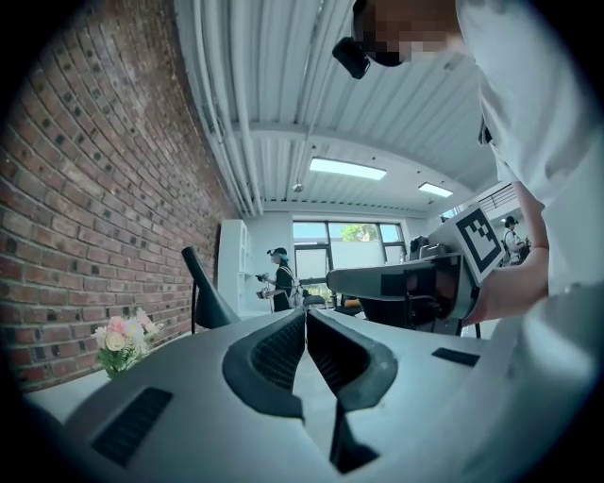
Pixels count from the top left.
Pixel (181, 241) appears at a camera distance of 0.92 meters.
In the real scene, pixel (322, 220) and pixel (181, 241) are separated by 3.15 meters, point to point.
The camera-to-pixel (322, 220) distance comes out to 3.67 meters.
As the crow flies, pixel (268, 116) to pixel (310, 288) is 3.25 meters.
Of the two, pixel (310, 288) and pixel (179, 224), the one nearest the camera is pixel (179, 224).
